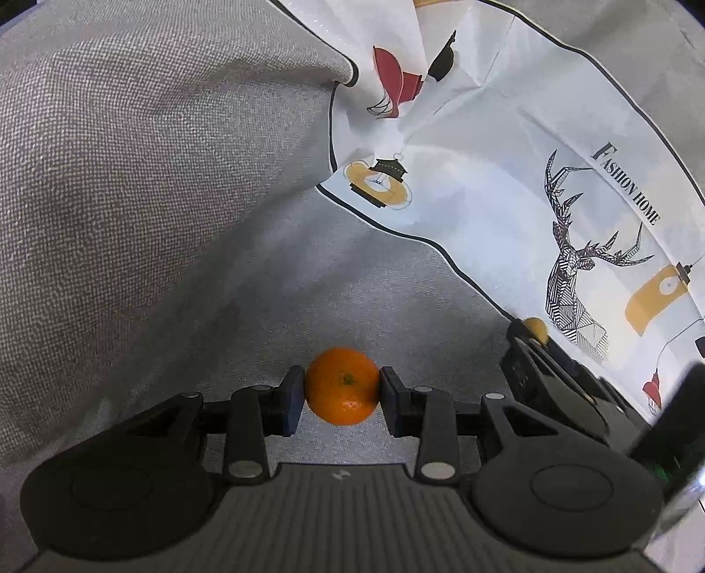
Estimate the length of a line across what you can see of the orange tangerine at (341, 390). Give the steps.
Physical span ≈ 3.5 cm
Edges: (341, 347), (341, 426)
Span in pixels = 426 - 347 = 79 px
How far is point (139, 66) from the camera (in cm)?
6.3
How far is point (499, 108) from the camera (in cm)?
25.7
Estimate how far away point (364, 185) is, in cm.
27.1
